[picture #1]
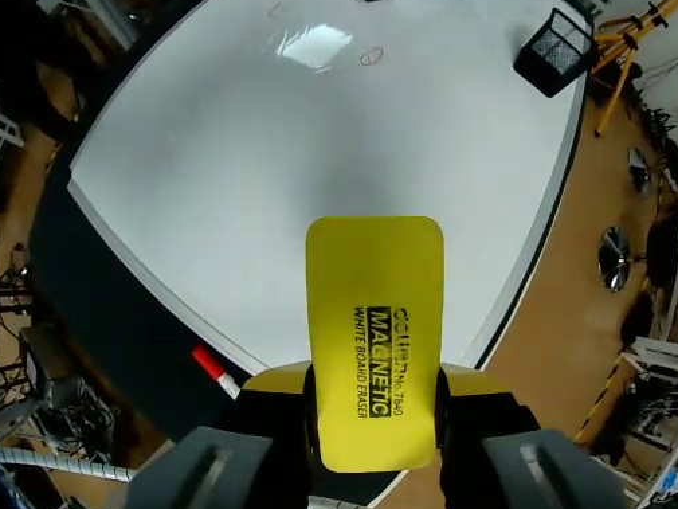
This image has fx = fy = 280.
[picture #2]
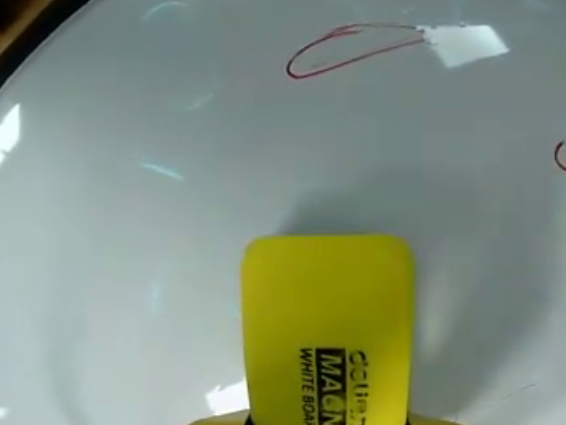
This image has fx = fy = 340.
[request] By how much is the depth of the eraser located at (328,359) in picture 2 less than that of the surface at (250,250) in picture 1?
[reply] 17.1 centimetres.
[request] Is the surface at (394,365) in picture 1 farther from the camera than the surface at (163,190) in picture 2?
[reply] No.
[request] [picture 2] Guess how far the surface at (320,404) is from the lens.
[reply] About 8.5 centimetres.
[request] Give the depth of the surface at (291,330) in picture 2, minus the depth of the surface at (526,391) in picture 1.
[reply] -92.4 centimetres.
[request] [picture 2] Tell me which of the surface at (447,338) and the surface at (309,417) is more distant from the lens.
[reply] The surface at (447,338).
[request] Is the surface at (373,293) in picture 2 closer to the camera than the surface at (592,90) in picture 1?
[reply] Yes.
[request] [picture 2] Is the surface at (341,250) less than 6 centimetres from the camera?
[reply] No.
